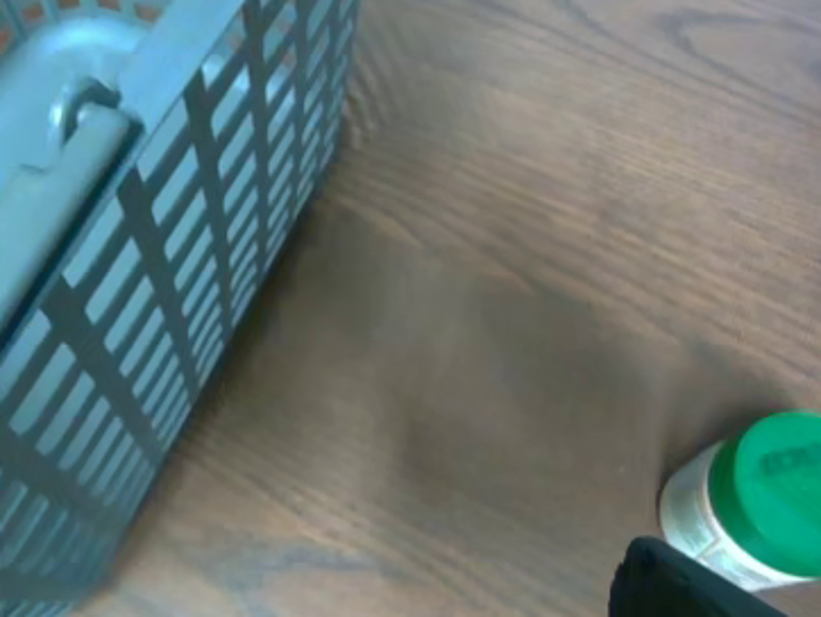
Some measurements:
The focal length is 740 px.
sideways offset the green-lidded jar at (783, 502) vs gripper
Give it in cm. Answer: Right 19.7 cm
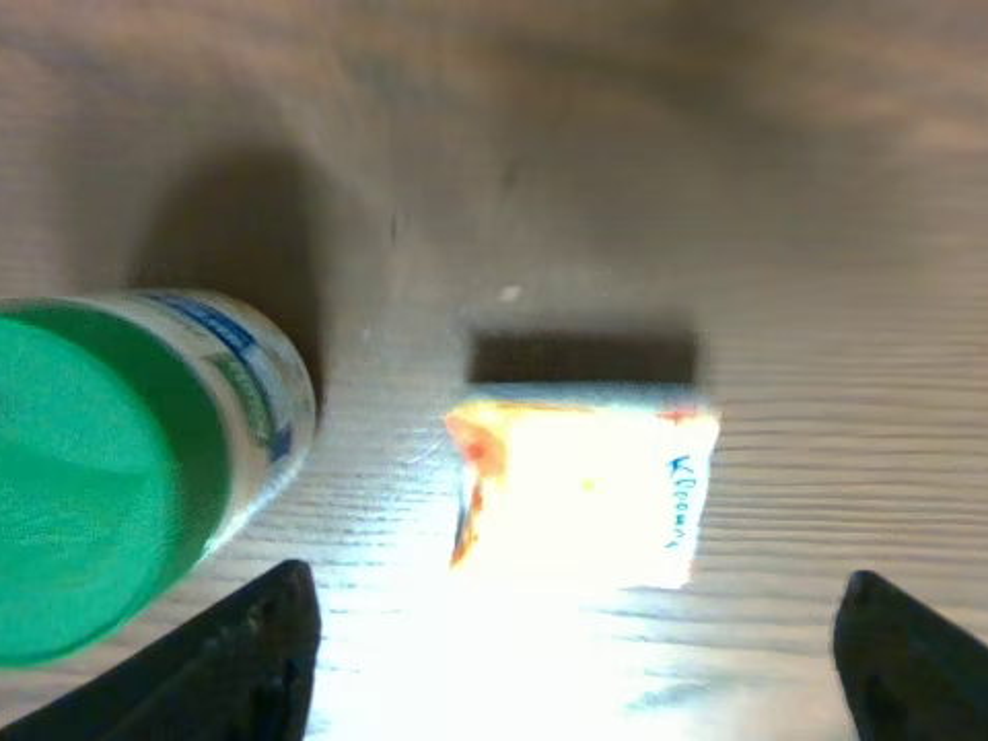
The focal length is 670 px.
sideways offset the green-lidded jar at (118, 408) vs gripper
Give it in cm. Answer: Left 7.9 cm
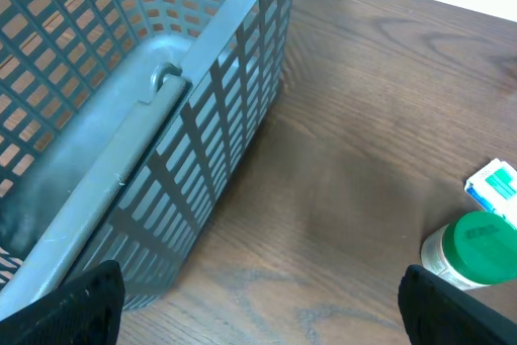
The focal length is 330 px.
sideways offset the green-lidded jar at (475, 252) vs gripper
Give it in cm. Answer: Right 19.5 cm
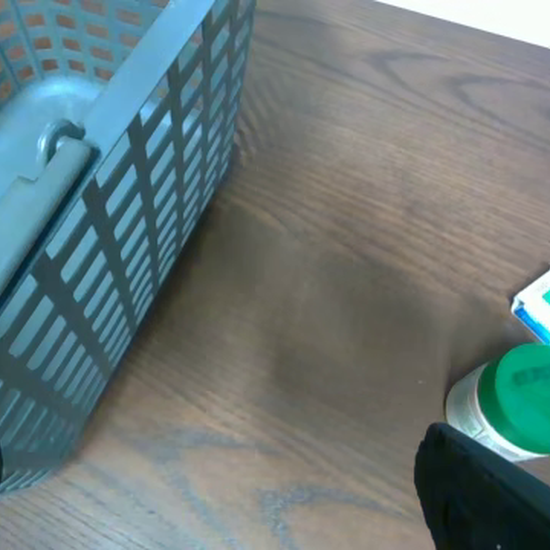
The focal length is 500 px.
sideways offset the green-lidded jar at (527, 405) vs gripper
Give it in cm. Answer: Right 19.4 cm
